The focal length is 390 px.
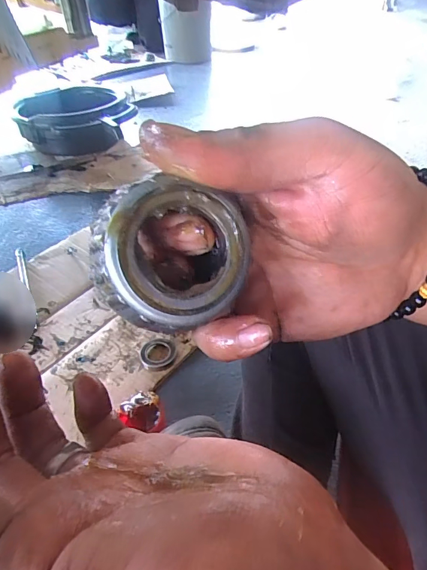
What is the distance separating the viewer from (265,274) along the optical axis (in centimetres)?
17.0

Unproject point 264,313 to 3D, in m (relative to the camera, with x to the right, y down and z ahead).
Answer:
(0.022, 0.012, 0.169)

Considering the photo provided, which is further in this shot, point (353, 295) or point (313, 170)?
point (353, 295)

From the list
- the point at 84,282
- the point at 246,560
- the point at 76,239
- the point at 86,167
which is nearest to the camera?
the point at 246,560

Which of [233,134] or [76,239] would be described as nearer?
[233,134]

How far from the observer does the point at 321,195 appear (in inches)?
5.24

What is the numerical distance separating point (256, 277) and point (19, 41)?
1.918 ft

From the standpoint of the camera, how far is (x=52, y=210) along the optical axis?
107.6 cm

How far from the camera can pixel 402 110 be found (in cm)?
153.3

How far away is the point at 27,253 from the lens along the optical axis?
937mm

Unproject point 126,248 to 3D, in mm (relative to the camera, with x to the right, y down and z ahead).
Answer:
(-26, -11, 119)

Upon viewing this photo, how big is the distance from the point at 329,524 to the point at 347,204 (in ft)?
0.341

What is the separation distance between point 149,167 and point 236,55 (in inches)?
62.14

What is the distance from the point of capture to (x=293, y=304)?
16.9cm

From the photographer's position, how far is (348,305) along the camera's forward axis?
0.540ft

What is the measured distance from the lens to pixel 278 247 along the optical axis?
0.163 m

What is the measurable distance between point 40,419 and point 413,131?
157.1 cm

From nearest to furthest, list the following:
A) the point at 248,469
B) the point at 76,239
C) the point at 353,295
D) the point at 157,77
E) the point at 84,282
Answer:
the point at 248,469 < the point at 353,295 < the point at 84,282 < the point at 76,239 < the point at 157,77

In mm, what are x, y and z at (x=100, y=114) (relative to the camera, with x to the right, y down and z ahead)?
(-346, -523, 1223)

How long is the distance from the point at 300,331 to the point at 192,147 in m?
0.091

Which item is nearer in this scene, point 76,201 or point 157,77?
point 76,201

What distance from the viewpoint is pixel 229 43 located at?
2410mm

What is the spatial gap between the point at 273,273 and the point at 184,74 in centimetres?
217.9
